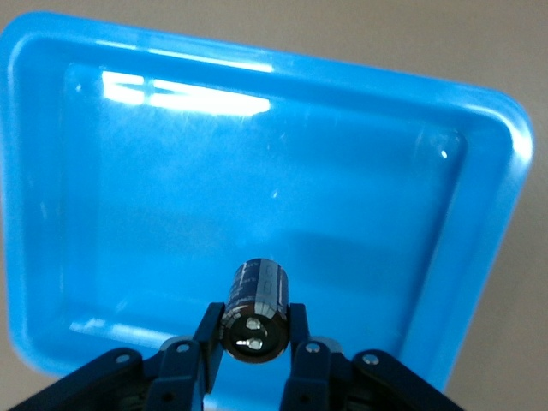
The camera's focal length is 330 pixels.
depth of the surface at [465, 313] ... 9 inches
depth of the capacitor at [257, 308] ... 5 inches
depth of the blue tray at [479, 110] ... 8 inches
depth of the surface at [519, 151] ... 8 inches
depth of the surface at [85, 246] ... 10 inches
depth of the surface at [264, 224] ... 10 inches
